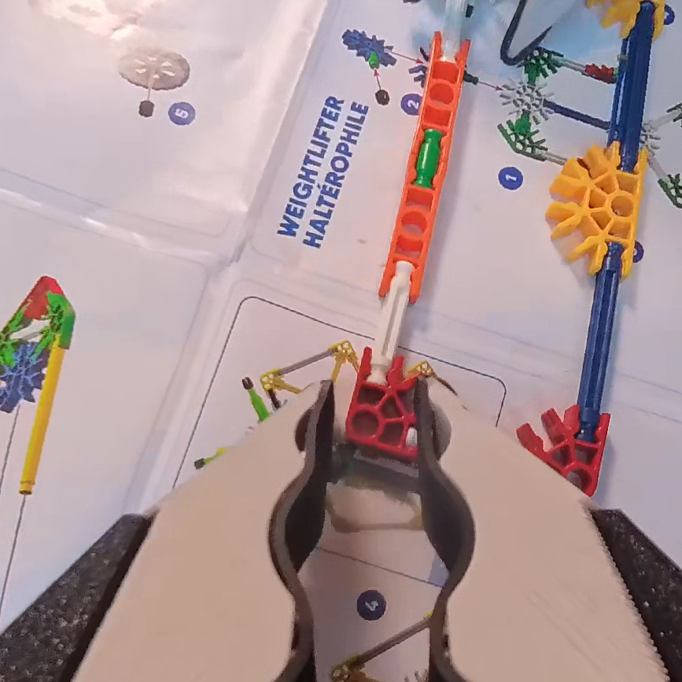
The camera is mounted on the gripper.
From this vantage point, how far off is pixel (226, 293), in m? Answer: 0.166 m
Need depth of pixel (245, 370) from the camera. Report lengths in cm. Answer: 15.9 cm
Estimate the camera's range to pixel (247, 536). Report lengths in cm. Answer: 8.9 cm
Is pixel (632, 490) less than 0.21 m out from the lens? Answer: Yes
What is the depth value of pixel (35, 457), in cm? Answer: 14.9 cm
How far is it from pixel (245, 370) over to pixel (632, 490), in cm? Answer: 10.2 cm
